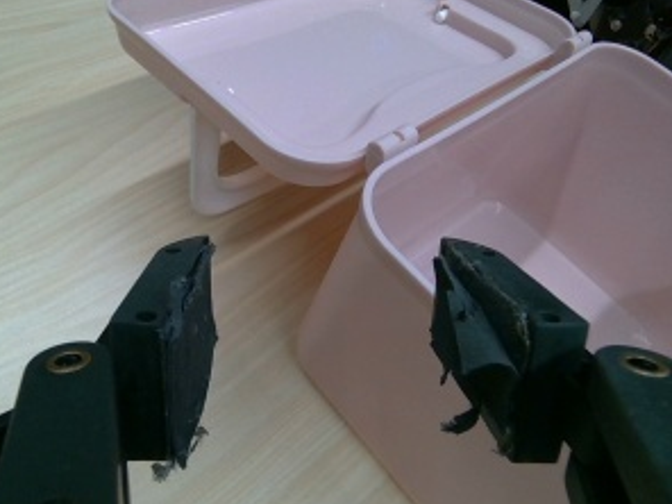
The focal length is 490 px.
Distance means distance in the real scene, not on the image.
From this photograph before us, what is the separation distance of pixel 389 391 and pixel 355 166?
91 mm

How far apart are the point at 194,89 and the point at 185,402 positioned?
156 millimetres

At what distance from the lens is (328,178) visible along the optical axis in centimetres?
19.0

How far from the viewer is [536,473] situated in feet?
0.527

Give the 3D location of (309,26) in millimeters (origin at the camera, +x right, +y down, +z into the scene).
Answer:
(-16, -131, 284)

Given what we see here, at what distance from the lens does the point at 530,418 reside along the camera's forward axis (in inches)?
3.10

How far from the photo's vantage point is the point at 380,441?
22.9 centimetres

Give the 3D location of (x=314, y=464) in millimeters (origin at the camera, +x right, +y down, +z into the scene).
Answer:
(-11, 101, 235)

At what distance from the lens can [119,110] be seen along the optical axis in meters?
0.320

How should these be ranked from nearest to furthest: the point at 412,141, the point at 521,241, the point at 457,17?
the point at 412,141, the point at 457,17, the point at 521,241

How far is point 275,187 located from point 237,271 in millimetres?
57

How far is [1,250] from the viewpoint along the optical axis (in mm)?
243

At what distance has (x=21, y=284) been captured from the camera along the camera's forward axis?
9.34 inches

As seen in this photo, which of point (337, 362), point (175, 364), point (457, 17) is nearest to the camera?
point (175, 364)

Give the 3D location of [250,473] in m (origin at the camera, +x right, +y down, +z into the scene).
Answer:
(-0.040, 0.102, 0.224)

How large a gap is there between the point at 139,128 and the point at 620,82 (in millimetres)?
287

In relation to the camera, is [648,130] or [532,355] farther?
[648,130]

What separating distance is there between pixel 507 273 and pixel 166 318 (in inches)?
2.36

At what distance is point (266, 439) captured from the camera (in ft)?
0.769

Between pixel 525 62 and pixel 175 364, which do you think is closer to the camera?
pixel 175 364

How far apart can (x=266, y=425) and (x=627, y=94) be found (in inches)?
10.32

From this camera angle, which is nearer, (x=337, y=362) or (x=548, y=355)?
(x=548, y=355)

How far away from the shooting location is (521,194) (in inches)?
14.04
